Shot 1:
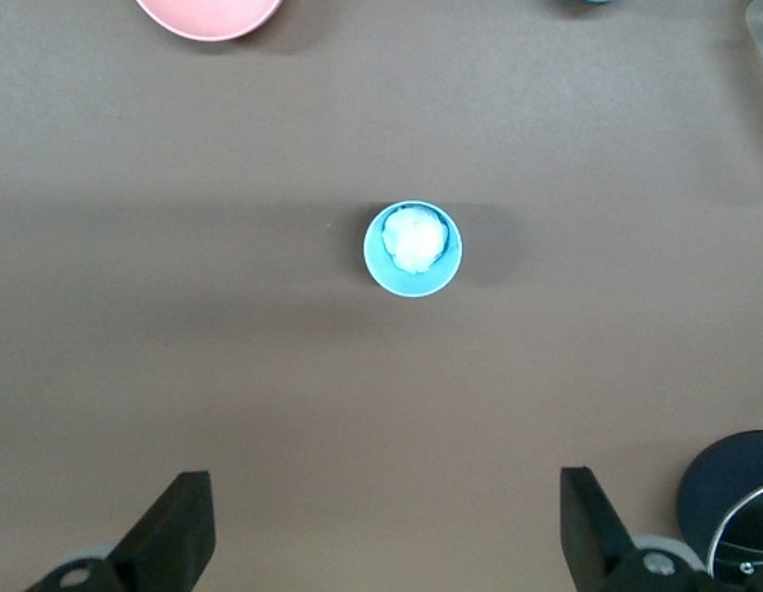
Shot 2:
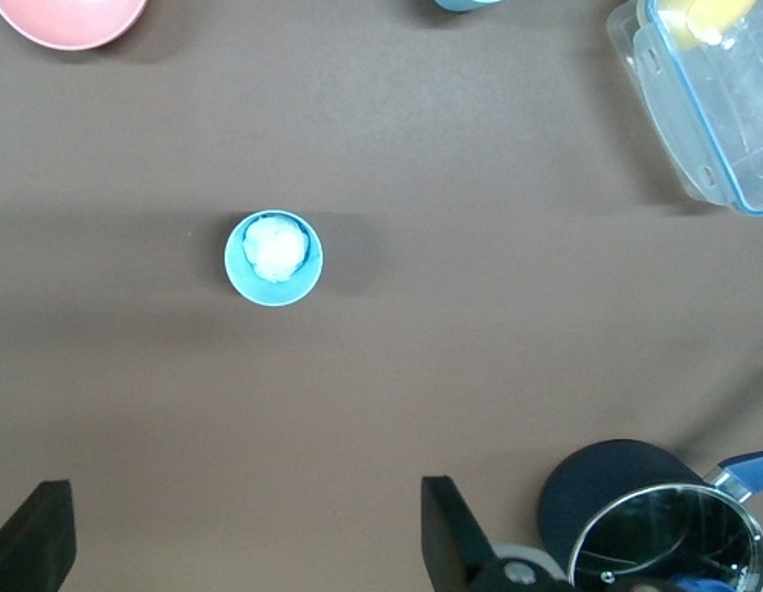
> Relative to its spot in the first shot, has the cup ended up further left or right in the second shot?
left
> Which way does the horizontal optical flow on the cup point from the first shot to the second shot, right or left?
left
